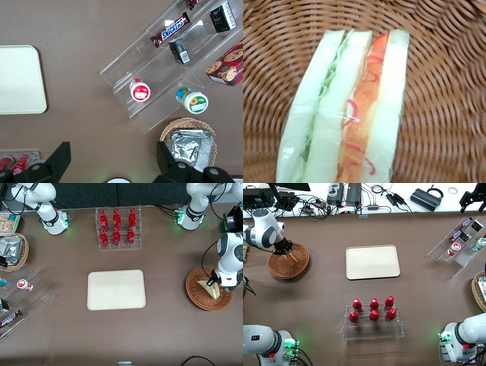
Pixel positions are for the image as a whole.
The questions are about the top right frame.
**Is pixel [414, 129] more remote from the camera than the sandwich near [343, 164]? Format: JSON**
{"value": true}

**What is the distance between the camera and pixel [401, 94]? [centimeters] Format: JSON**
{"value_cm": 16.9}

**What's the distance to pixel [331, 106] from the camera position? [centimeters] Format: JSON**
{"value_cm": 15.6}

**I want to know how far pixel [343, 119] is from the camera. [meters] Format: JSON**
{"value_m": 0.151}

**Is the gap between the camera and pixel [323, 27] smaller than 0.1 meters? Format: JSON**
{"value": false}

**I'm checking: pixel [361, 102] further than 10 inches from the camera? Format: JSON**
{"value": false}

